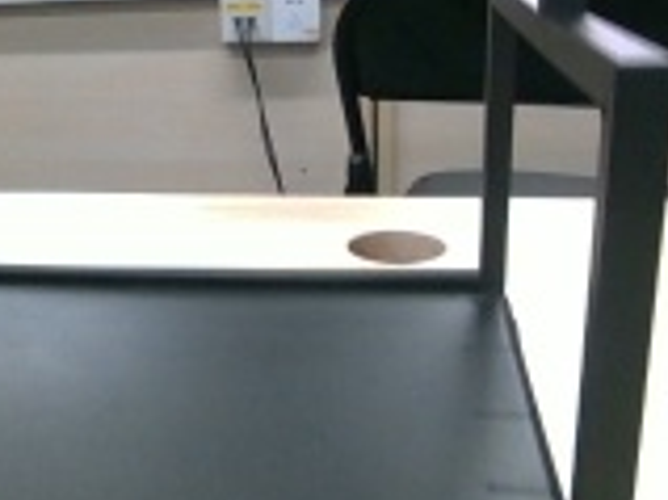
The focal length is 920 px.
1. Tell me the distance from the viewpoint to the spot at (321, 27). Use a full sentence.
The estimated depth of the spot at (321, 27) from the camera is 158.2 cm.
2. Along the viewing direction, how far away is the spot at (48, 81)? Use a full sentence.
The spot at (48, 81) is at a depth of 163.4 cm.
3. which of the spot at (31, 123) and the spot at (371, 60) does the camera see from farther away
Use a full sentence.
In terms of distance to the camera, between the spot at (31, 123) and the spot at (371, 60) the larger belongs to the spot at (31, 123).
